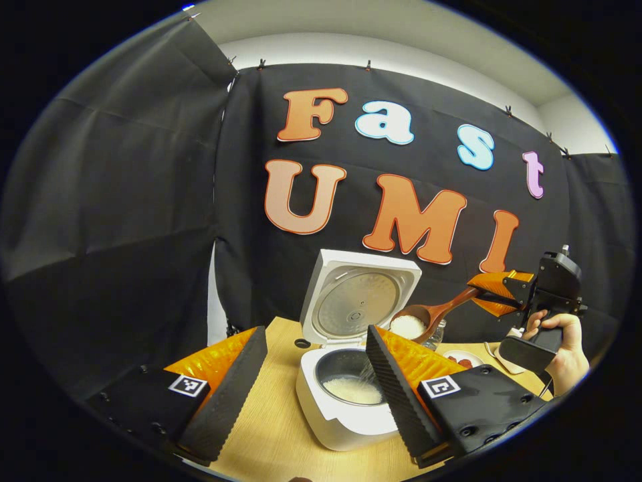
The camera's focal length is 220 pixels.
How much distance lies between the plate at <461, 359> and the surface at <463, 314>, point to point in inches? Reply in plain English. The 3D distance between the plate at <461, 359> and the surface at <463, 314> comes to 9.4 inches.
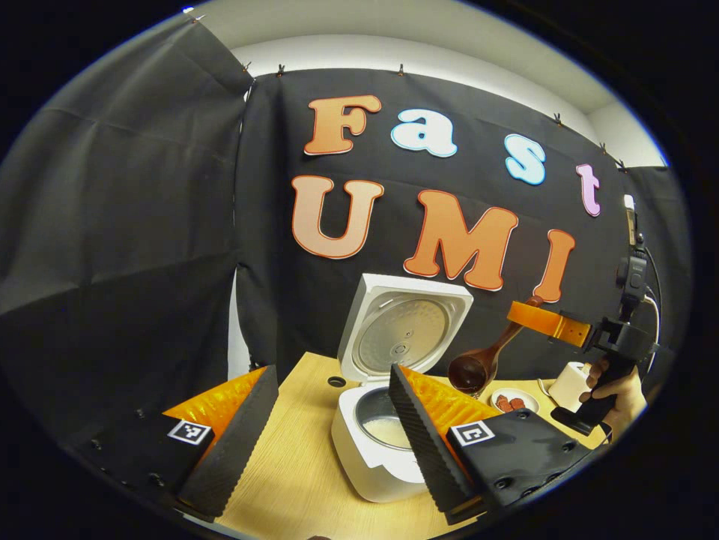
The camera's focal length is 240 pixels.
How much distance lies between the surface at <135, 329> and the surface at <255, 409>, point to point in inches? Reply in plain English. The 3D distance between the surface at <135, 329> and the surface at <255, 409> comes to 23.3 inches.
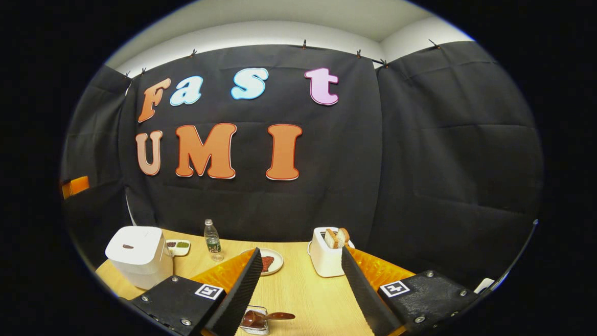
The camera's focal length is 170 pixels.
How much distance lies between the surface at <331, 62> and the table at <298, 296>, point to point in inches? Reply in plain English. The 3D distance between the surface at <331, 62> and the table at <298, 296> comes to 50.9 inches.
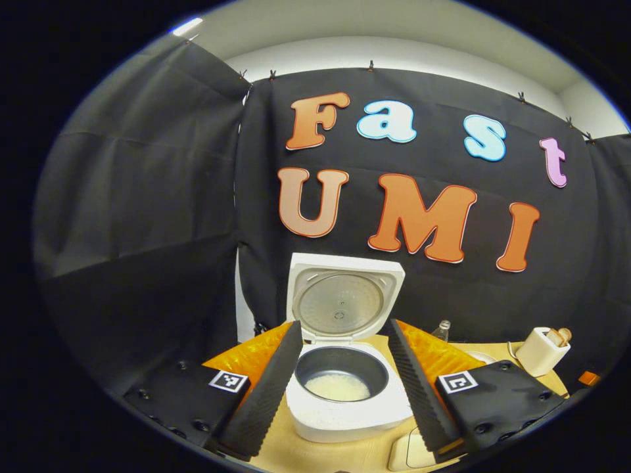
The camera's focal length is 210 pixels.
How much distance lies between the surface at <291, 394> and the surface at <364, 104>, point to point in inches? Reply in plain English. The 3D distance between the surface at <291, 394> and the surface at <364, 104> comes to 42.3 inches.
